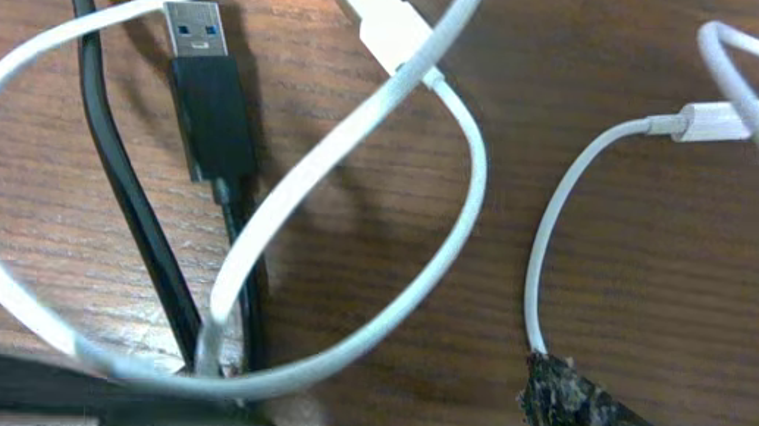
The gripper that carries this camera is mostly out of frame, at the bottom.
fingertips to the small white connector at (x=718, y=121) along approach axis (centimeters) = 4.9
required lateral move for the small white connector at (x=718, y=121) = right
